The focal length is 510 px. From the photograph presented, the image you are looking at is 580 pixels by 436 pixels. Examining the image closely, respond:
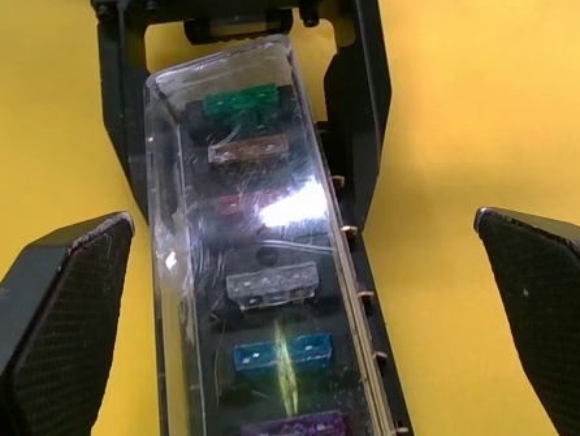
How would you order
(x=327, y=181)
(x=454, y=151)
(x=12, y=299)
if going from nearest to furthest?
(x=12, y=299), (x=327, y=181), (x=454, y=151)

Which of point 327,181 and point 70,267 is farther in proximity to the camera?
point 327,181

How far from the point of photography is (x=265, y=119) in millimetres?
127

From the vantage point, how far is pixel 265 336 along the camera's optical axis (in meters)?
0.105

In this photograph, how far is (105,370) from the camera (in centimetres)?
8.9

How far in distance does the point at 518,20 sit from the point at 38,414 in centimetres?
20.1

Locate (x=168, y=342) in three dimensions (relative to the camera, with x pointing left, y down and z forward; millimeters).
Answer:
(25, 25, 105)

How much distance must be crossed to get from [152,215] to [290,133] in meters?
0.038

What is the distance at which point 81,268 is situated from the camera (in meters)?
0.075

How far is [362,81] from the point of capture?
13.8cm

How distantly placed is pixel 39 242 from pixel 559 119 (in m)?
0.165

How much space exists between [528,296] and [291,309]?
0.044 metres

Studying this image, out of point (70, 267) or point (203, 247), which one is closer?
point (70, 267)

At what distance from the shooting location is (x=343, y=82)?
0.457ft

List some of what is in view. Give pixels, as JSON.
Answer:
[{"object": "clear cover", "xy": [268, 276]}]

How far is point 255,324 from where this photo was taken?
0.106 meters

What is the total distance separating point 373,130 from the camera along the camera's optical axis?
13.6 centimetres

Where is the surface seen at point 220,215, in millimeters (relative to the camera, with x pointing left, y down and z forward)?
(16, -1, 118)
